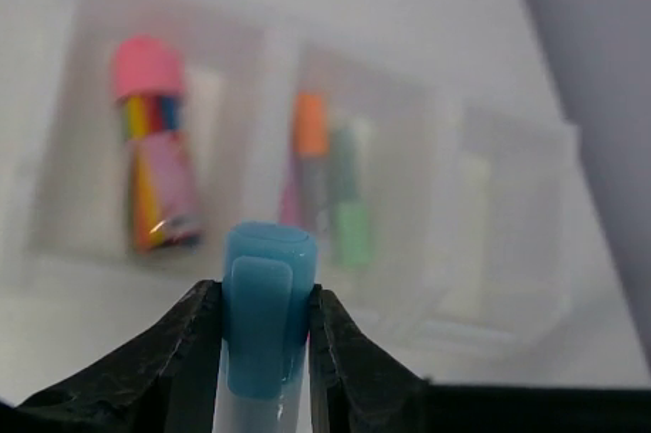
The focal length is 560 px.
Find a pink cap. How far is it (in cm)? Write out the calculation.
Location: (147, 64)
Edge pixels: (112, 68), (180, 64)
Span in the image = √((180 − 112)² + (68 − 64)²) = 68 px
Actual span ≈ 3.9 cm
Depth = focal length × actual span / span in the image = 560 × 3.9 / 68 = 32.1 cm
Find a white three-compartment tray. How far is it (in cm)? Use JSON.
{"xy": [501, 294], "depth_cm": 44.6}
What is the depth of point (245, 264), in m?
0.133
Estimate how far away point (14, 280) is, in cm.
27.9
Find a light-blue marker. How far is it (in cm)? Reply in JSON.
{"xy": [269, 259], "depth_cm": 13.3}
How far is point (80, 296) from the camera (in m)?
0.327
